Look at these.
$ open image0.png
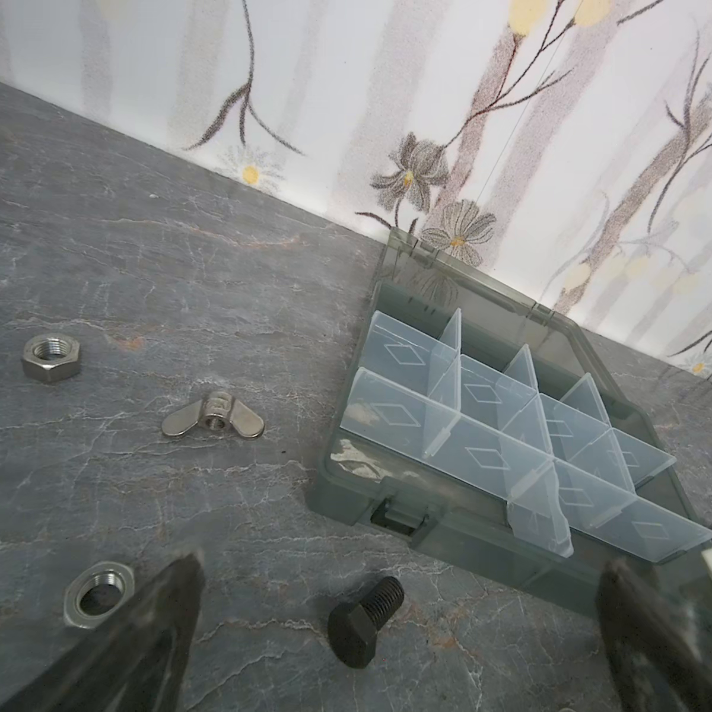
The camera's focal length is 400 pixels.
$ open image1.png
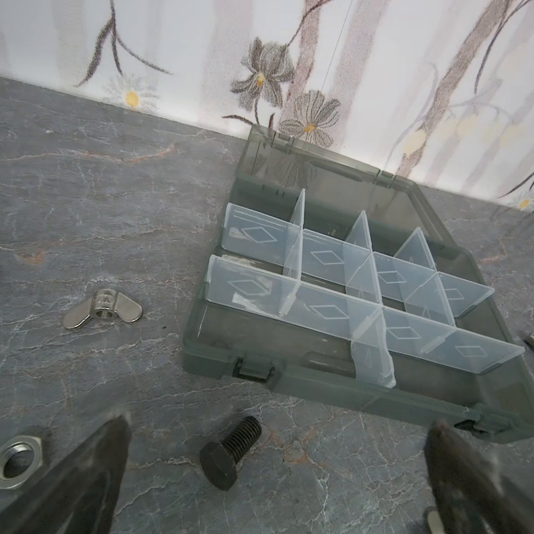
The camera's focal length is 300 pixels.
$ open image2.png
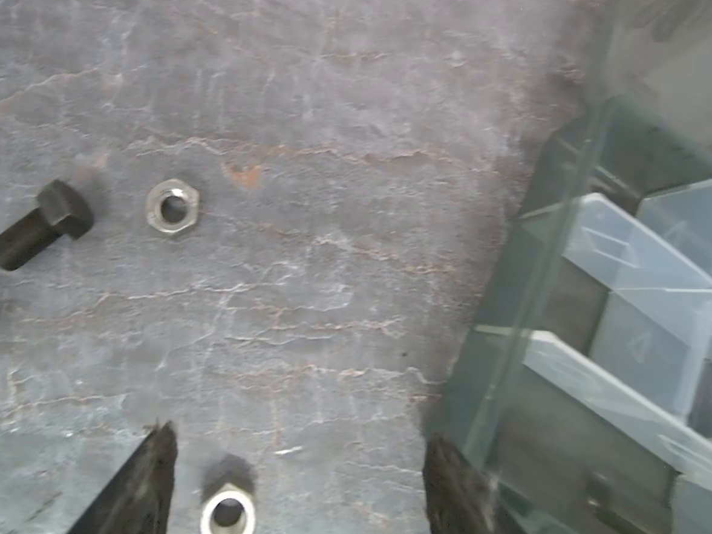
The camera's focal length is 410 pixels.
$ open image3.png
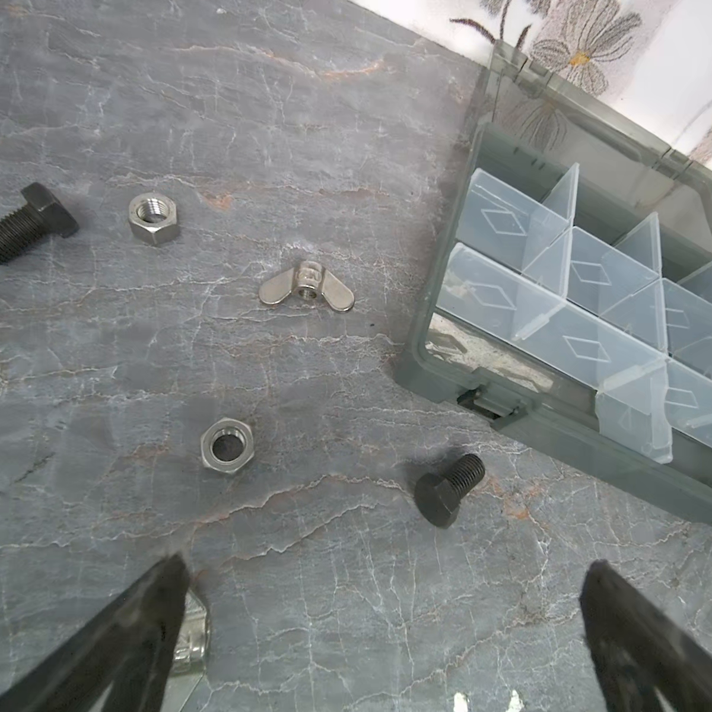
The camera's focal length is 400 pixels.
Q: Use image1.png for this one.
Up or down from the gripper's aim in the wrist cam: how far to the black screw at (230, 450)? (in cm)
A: 9.4 centimeters down.
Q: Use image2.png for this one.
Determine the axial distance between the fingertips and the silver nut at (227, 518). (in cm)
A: It's 4.5 centimeters.
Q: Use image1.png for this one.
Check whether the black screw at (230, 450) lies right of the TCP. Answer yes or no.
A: No.
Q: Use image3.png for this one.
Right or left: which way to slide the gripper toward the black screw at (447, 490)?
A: Right!
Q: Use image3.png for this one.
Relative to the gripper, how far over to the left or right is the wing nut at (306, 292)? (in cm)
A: Probably 4.3 centimeters to the left.
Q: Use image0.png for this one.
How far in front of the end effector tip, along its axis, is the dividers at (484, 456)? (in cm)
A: 15.4 centimeters ahead.
